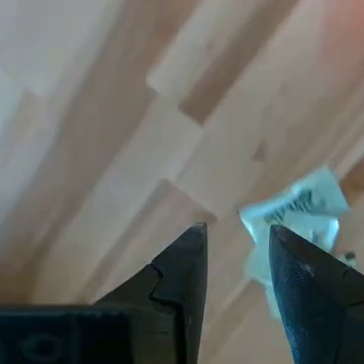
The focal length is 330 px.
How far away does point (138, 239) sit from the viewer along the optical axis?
222mm

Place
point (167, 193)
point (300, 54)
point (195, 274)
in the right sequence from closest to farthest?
point (195, 274) < point (300, 54) < point (167, 193)

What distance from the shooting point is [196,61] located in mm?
194

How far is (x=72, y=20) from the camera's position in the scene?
0.200 metres

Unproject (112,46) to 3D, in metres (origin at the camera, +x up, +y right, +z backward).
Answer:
(0.080, -0.041, -0.199)

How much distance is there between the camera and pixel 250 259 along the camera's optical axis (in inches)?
8.39

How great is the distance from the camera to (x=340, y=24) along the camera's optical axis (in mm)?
179

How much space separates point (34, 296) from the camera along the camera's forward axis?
0.242 meters

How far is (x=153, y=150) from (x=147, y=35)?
0.221 ft

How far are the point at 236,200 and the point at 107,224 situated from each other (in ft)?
0.286

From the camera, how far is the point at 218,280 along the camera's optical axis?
0.220m

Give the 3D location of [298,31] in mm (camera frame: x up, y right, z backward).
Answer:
(86, 67, -183)

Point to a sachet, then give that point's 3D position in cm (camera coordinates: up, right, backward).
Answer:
[291,214], at (-2.1, 6.9, -20.0)

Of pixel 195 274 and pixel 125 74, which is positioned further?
pixel 125 74

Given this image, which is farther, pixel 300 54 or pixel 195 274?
pixel 300 54

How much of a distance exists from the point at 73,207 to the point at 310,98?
0.545 ft

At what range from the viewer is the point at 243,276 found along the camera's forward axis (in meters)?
0.217

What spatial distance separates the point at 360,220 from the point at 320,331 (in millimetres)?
158
